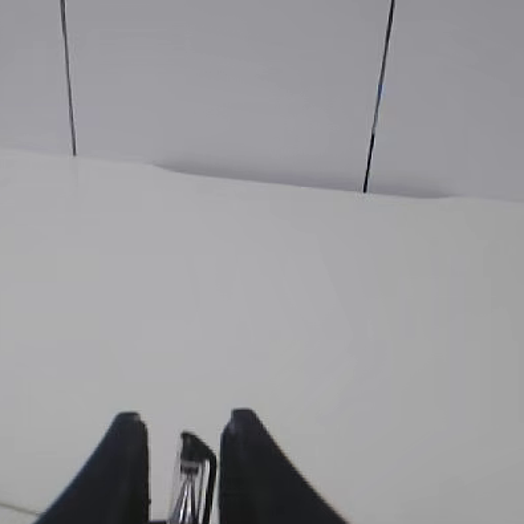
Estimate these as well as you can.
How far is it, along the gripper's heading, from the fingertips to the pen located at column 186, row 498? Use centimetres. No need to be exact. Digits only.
7
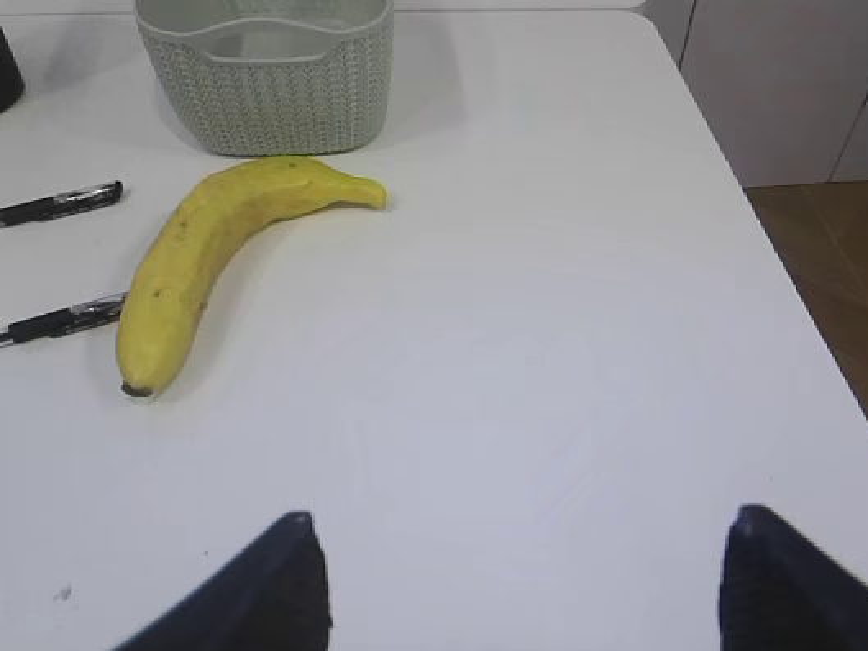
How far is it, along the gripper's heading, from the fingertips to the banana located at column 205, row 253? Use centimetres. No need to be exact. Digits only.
32
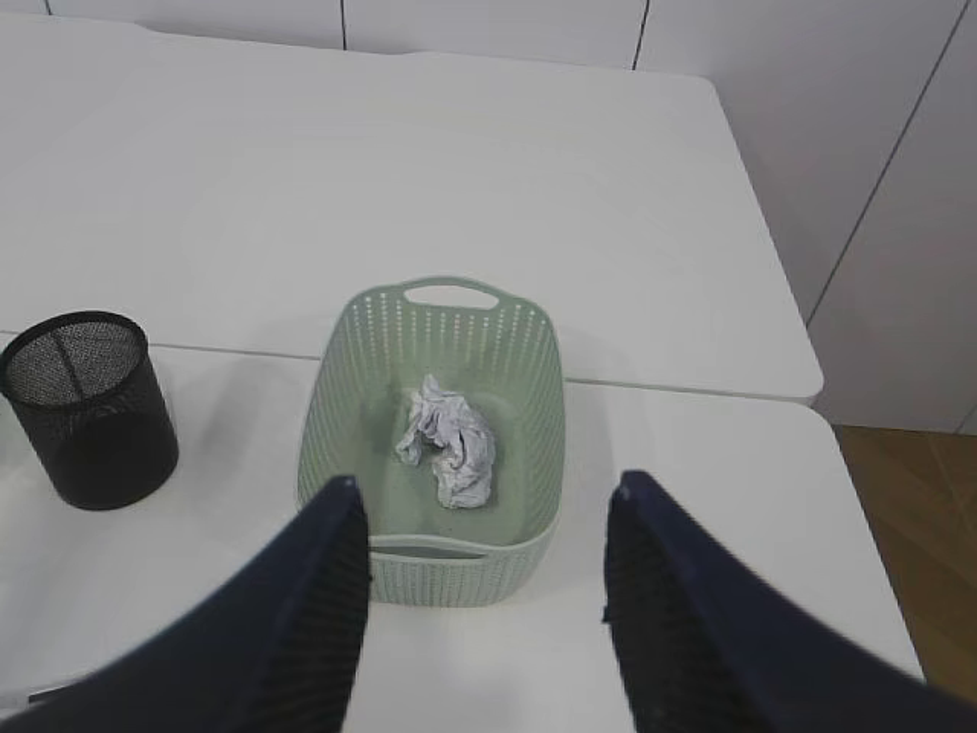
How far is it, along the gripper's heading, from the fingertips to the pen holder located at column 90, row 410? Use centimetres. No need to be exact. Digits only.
29
